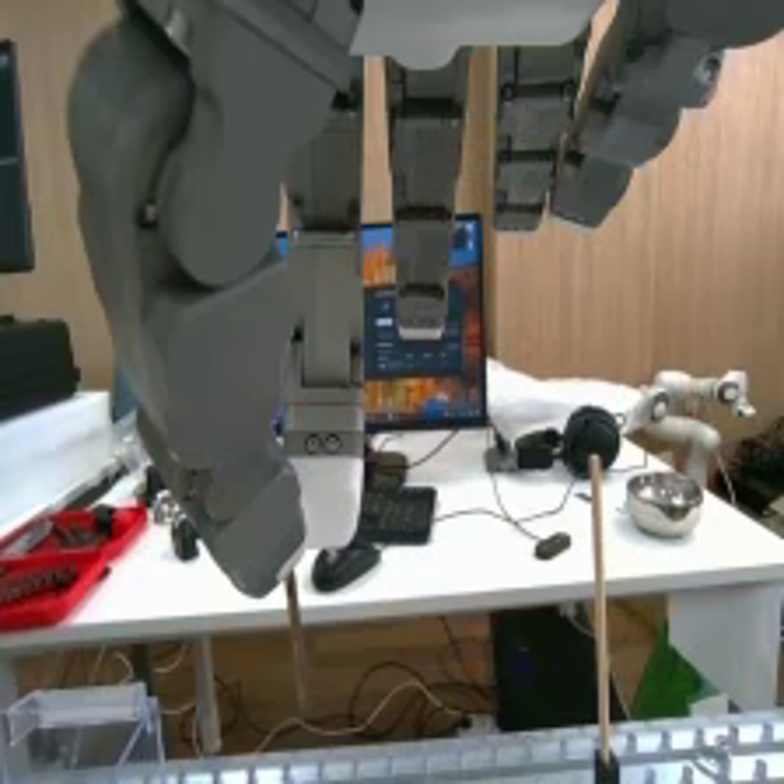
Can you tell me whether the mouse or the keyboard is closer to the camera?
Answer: It looks like the mouse is nearer.
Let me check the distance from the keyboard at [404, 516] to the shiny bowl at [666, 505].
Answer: approx 40.6 cm
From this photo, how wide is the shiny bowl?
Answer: It measures about 10.5 cm.
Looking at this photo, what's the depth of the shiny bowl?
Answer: It's roughly 72.0 cm from the lens.
